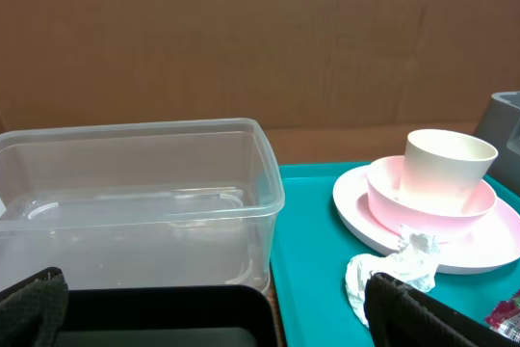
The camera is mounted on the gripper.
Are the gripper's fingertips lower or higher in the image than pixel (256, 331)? higher
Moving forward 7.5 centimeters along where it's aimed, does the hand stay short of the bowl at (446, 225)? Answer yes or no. yes
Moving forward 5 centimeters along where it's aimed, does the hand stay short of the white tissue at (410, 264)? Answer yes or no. yes
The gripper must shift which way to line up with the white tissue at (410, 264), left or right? right
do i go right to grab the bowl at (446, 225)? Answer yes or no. yes
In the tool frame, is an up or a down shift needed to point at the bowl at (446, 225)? down
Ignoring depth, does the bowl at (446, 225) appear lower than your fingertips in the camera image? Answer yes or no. no
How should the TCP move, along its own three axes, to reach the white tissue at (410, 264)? 16.6 centimeters right, 11.4 centimeters down, 13.4 centimeters forward
